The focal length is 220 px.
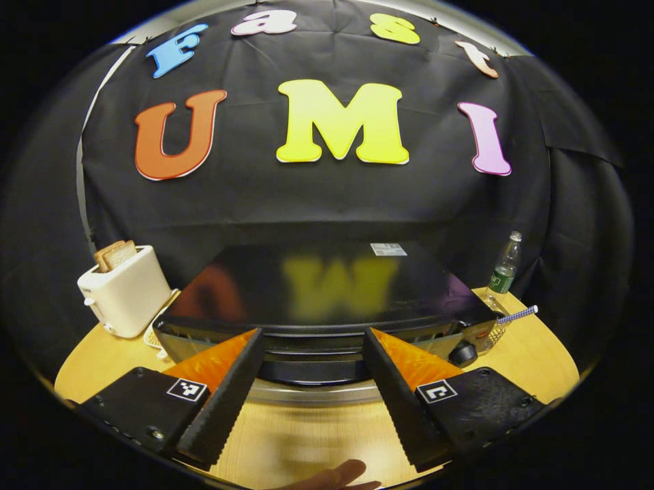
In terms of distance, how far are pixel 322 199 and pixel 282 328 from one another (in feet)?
1.389

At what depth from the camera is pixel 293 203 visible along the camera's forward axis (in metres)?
0.518

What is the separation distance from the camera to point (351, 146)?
1.621 ft

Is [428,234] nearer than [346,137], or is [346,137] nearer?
[346,137]

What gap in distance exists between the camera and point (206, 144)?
0.439 m

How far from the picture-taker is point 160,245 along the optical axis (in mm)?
490

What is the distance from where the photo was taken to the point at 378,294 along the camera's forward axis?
0.634 feet

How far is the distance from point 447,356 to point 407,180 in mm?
490

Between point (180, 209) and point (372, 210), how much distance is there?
0.506m

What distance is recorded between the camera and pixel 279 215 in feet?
1.709

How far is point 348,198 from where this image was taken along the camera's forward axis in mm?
528

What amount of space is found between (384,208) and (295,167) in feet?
0.833

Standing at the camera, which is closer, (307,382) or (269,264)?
(307,382)

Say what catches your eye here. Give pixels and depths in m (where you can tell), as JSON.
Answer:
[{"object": "electric oven", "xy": [322, 292], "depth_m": 0.197}, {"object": "wooden table", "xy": [540, 354]}, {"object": "striped straw", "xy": [520, 314]}, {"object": "plastic bottle", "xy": [505, 267], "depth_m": 0.356}, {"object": "white toaster", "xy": [125, 292]}]

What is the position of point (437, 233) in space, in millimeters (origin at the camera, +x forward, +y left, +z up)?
(557, -312, 39)

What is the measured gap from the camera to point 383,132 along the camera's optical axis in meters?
0.485

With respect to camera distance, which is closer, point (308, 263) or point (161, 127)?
point (308, 263)

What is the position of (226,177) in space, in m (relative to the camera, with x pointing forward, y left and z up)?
(0.476, 0.248, 0.193)
